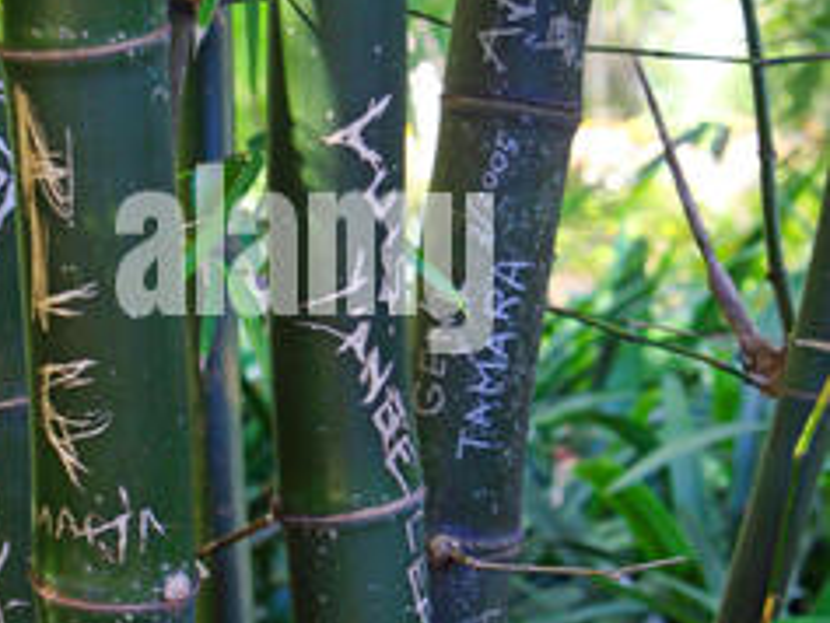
| farther from camera (the bamboo branch at [716, 274] vs the bamboo node ring at [82, 50]) | the bamboo branch |
| the bamboo branch at [716, 274] overall length | 0.24 meters |
| 3D dist the bamboo node ring at [82, 50] to the bamboo branch at [716, 274] | 0.54 meters |
| the bamboo node ring at [82, 50] end-to-end length | 0.09 meters |
